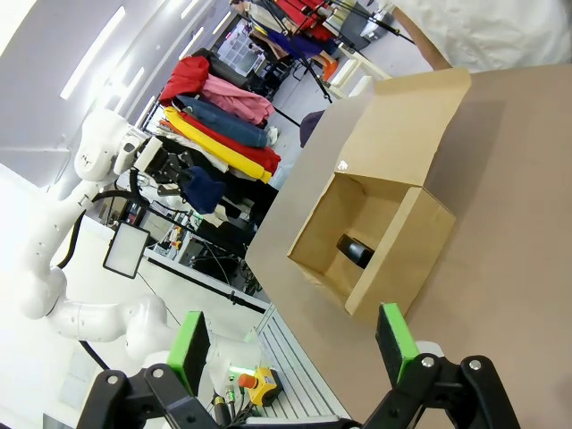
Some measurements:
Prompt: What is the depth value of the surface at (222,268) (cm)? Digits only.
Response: 339.5

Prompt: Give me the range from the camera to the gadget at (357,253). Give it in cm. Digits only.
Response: 48.0

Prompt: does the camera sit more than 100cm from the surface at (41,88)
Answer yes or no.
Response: yes

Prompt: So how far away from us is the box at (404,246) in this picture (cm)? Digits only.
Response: 38.0

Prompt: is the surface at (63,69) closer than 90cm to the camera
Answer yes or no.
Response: no

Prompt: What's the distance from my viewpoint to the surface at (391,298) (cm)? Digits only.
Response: 39.2

